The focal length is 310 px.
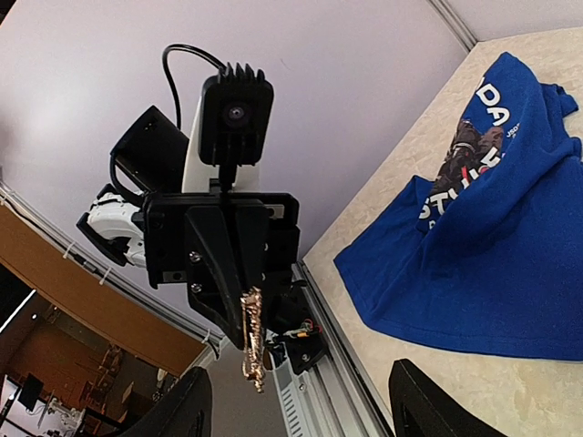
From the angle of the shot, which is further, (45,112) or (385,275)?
(45,112)

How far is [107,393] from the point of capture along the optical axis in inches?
136.28

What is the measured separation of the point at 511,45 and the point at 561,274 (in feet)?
1.787

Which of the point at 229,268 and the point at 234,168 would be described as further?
the point at 234,168

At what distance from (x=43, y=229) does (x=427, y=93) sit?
96.9 centimetres

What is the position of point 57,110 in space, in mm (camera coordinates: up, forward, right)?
(232, 502, -504)

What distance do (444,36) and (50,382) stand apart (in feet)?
17.044

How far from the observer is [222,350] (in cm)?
68.8

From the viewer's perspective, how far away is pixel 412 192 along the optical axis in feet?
1.548

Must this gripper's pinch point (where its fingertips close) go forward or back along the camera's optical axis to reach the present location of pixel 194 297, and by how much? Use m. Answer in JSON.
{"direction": "forward", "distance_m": 0.076}

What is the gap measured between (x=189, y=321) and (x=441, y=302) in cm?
59.0

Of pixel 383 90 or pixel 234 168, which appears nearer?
pixel 234 168

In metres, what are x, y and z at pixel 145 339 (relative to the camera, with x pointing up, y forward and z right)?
(-0.571, 1.286, -0.706)

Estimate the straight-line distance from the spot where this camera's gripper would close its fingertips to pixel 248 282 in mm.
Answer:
53

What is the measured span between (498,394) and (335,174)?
55.0 cm

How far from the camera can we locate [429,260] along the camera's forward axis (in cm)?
35.2

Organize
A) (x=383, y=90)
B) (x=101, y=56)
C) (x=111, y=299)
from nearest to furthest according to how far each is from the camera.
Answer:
(x=101, y=56) < (x=383, y=90) < (x=111, y=299)

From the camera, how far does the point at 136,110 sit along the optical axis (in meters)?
0.551

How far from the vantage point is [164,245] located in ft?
0.570

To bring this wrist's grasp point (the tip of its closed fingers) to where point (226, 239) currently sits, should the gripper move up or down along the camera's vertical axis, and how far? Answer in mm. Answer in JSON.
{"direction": "up", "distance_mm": 42}

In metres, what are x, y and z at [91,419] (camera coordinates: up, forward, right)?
(-1.971, 2.159, -1.991)

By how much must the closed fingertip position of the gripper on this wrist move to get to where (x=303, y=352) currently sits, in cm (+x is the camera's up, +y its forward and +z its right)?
(-15.3, 35.5, 1.4)

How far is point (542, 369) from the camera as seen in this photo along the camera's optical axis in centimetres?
18.7

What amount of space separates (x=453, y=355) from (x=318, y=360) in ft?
0.701

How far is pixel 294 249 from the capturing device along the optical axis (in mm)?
208

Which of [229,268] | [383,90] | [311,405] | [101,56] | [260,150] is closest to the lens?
[229,268]

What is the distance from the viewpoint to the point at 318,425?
1.119 ft
